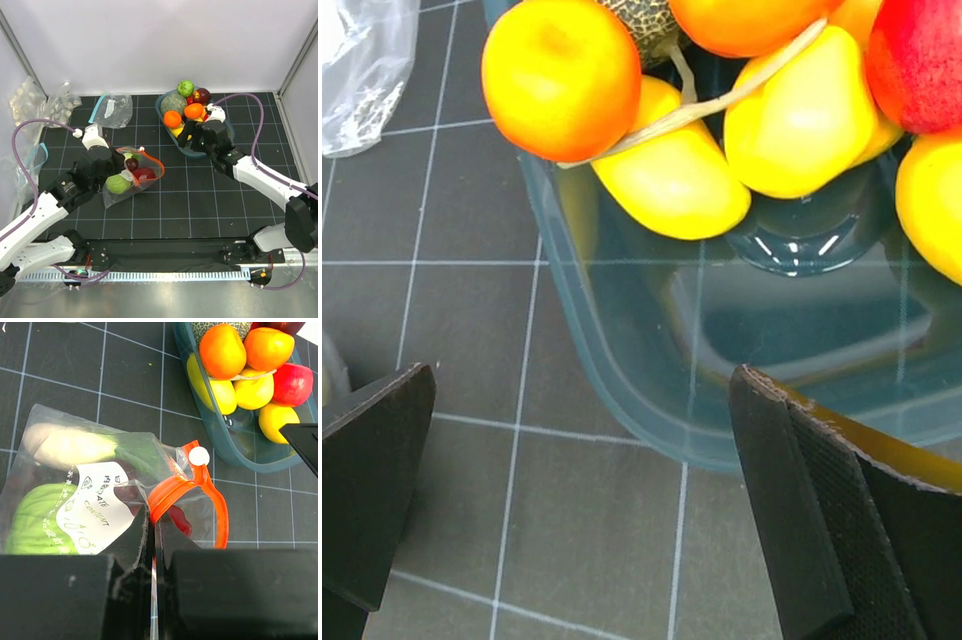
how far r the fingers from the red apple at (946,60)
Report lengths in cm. Roughly 17.7 cm
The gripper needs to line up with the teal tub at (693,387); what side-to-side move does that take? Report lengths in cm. Right by 6.2 cm
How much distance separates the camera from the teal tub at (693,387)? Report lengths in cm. Roughly 29.5 cm
